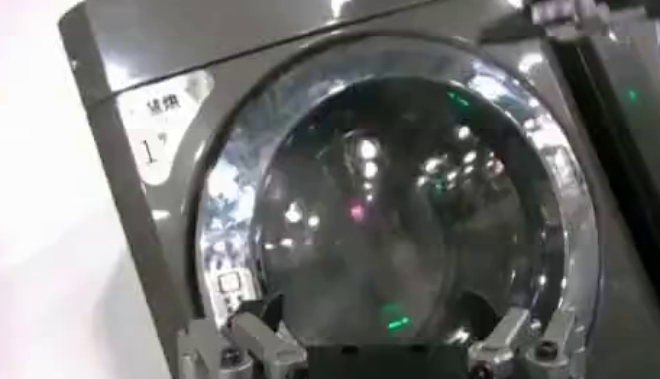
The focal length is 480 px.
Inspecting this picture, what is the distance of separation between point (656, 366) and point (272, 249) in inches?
22.76

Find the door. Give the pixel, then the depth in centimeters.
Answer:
(398, 211), 64.0 centimeters

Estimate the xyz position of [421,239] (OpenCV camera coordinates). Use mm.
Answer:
(124, 67, 638)

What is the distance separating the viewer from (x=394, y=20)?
66.7 cm

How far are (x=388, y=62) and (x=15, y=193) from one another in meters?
1.16

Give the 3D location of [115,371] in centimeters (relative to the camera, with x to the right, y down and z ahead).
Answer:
(-55.4, 47.0, 125.7)

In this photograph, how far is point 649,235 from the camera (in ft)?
2.34

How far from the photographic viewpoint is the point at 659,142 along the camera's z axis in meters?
0.70

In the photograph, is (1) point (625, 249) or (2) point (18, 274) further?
(2) point (18, 274)

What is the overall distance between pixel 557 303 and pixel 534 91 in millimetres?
279

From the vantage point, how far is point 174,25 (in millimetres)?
624

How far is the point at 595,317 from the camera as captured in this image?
609 mm

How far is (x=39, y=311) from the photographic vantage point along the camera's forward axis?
4.137 ft

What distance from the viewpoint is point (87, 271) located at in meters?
1.29

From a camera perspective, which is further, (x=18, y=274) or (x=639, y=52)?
(x=18, y=274)

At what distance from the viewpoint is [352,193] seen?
0.64 meters

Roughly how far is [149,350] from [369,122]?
0.97 m
